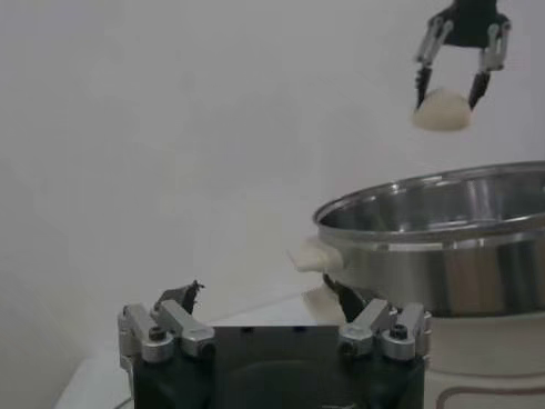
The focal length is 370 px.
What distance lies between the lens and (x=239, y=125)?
2.252ft

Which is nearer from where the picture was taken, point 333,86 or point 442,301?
point 442,301

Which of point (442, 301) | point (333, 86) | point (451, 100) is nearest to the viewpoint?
point (442, 301)

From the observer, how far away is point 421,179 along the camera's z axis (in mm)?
538

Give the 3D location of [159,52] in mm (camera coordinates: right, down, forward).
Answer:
(-201, -268, 637)

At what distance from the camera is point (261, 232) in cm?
71.5

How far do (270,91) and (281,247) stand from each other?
0.299 m

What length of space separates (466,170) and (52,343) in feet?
2.440

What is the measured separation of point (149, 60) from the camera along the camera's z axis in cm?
63.4

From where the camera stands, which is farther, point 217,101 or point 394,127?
point 394,127

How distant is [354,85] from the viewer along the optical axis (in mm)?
743

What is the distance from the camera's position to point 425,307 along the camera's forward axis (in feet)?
1.004

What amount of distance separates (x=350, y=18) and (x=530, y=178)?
1.481 feet

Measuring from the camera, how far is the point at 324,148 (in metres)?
0.737

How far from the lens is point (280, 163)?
71.4 cm

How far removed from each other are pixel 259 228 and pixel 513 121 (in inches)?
24.70

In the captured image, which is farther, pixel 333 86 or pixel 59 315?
pixel 333 86

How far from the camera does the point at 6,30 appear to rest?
22.54 inches

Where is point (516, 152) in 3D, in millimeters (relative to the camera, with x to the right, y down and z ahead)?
(550, -116, 866)

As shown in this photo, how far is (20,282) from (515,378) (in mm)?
714

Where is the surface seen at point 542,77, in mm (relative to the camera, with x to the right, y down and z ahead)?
(607, -287, 872)

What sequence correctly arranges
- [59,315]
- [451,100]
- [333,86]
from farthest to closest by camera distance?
[333,86], [59,315], [451,100]

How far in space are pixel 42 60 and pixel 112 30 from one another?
128 millimetres
